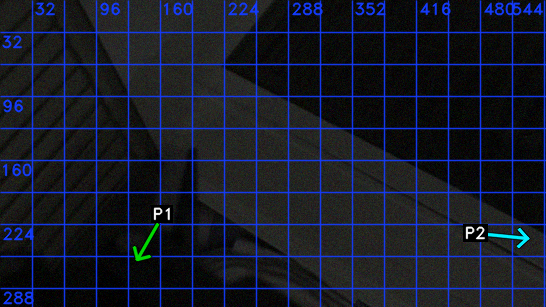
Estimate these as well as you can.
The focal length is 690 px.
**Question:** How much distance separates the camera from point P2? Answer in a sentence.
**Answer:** Along the camera's viewing axis, point P2 is 30.5 centimeters out.

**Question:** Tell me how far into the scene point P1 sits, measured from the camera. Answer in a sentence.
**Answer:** Looking through the camera, point P1 is about 11.2 centimeters away.

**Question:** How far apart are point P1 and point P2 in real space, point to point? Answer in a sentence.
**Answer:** Going straight from point P1 to point P2 covers 23.4 centimeters.

